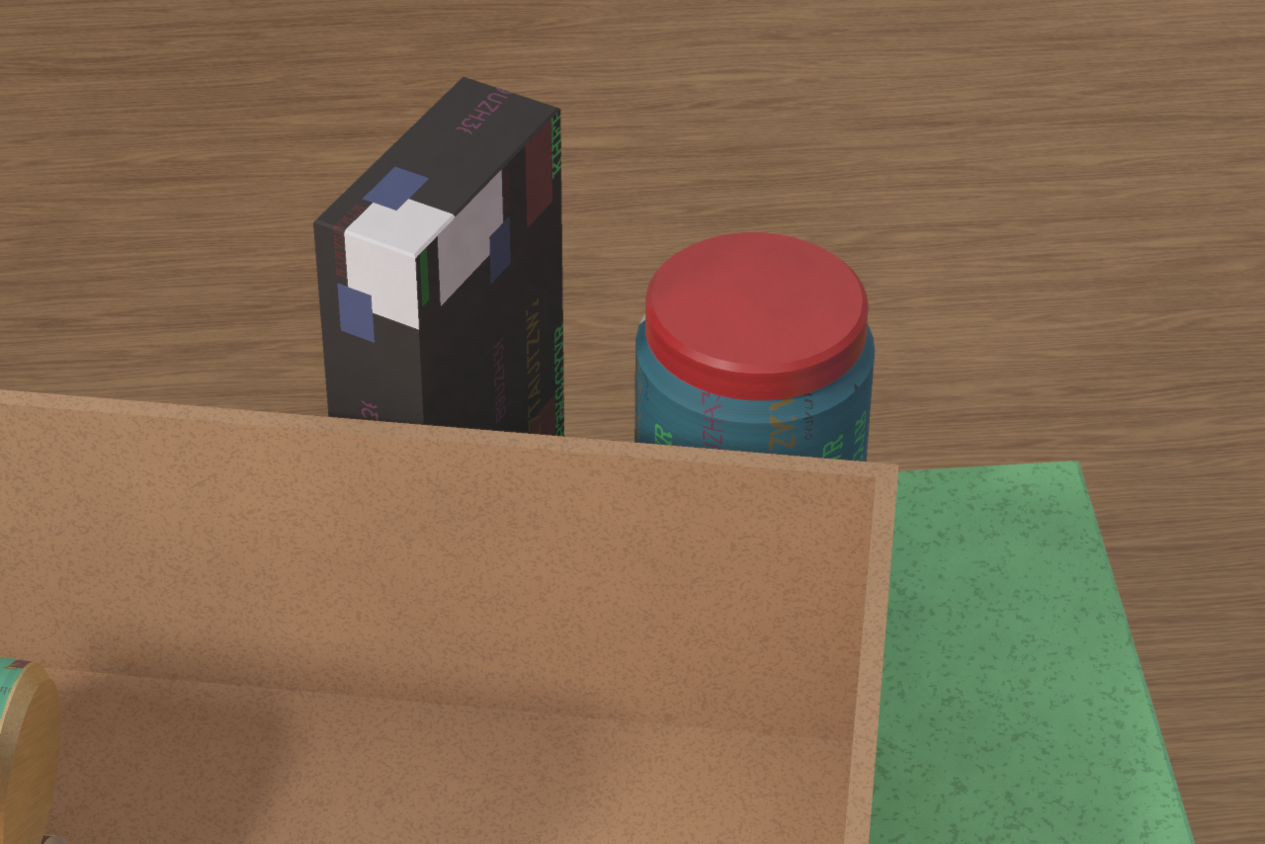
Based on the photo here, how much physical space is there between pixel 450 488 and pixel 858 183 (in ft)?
4.412

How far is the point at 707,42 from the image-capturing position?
2394 mm

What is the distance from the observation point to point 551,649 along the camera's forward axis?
989 mm

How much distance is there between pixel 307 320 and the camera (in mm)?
2135

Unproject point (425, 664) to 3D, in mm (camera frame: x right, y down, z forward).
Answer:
(-68, 79, 1000)

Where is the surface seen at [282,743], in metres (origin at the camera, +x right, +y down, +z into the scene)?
(-0.114, 0.105, 0.998)

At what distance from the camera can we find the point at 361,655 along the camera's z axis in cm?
100.1

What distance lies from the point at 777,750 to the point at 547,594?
94 millimetres

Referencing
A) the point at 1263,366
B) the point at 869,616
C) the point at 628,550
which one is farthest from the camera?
the point at 1263,366

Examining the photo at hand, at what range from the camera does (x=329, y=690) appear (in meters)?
1.014

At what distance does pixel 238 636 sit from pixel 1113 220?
133.2cm

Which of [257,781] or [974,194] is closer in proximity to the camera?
[257,781]

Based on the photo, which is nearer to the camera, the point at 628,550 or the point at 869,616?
the point at 869,616

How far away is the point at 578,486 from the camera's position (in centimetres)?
94.0

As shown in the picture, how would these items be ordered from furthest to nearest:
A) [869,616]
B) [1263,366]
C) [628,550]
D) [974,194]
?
[974,194] > [1263,366] > [628,550] > [869,616]

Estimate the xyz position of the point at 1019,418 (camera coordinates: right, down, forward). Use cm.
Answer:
(26.1, -0.2, 206.1)

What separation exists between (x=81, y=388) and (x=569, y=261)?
0.359 metres

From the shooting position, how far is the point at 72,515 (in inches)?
38.35

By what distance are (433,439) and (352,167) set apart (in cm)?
135.7

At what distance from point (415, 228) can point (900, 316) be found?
1.254 m

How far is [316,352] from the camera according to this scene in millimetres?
2109

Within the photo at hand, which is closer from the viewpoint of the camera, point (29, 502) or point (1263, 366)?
point (29, 502)

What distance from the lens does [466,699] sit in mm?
1009
